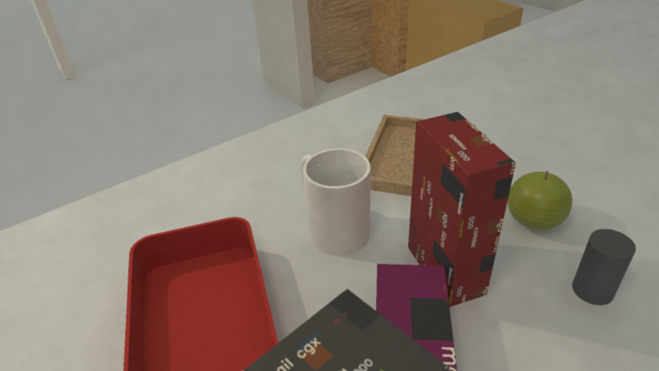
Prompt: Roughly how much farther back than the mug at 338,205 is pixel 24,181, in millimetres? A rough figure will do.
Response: 1420 millimeters

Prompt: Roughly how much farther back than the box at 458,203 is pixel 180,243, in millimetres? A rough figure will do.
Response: 124 millimeters

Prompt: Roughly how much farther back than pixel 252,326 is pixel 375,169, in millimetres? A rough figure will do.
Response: 189 millimeters

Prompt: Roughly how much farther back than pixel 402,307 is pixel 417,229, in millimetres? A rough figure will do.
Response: 82 millimeters

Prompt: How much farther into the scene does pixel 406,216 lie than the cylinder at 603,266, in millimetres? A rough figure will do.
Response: 143 millimeters

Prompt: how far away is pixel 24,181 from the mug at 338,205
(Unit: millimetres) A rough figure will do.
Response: 1859 millimeters

